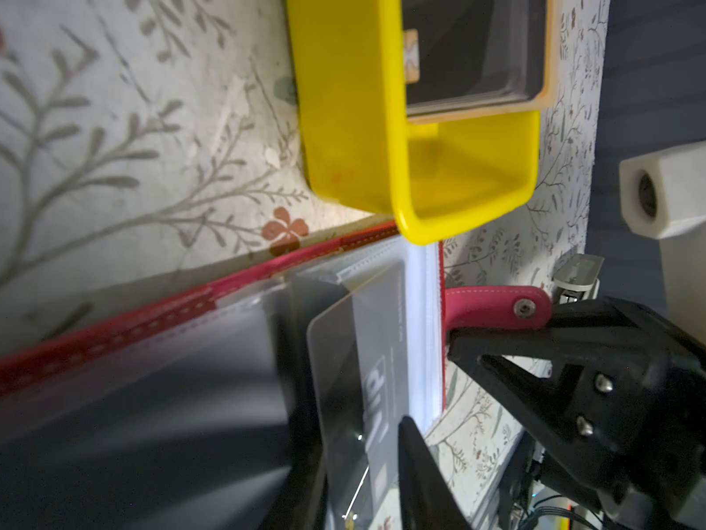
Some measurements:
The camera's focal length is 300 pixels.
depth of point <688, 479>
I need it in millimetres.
Its depth is about 96mm.
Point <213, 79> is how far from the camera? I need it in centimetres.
Its depth is about 7.0cm.
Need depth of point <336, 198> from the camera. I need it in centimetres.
Point <336, 198> sits about 8.2cm away.
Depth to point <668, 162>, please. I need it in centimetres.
About 10.5cm from the camera.
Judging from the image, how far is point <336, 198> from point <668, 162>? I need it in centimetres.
Roughly 12.4cm in a straight line.
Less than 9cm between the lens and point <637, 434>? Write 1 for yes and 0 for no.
0
